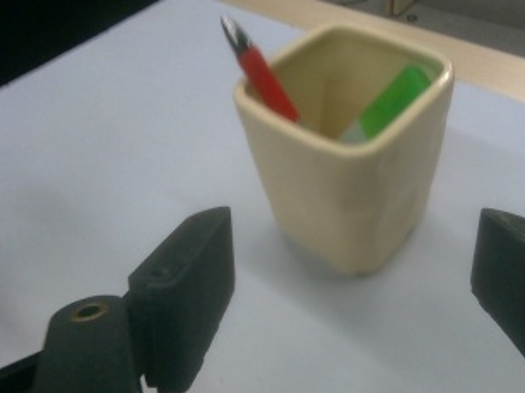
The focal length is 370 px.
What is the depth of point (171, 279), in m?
0.066
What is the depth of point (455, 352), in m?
0.200
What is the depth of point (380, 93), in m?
0.209
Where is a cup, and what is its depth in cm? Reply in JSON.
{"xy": [356, 180], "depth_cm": 15.1}
